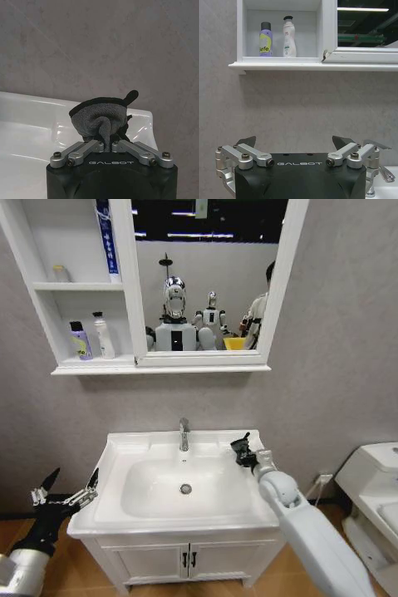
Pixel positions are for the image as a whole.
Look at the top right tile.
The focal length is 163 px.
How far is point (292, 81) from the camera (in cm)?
62.9
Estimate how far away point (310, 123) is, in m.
0.634
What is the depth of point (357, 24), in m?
0.563
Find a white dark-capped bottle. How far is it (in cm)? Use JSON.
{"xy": [289, 36], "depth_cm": 54.8}
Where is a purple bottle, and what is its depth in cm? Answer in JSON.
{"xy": [265, 39], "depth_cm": 53.5}
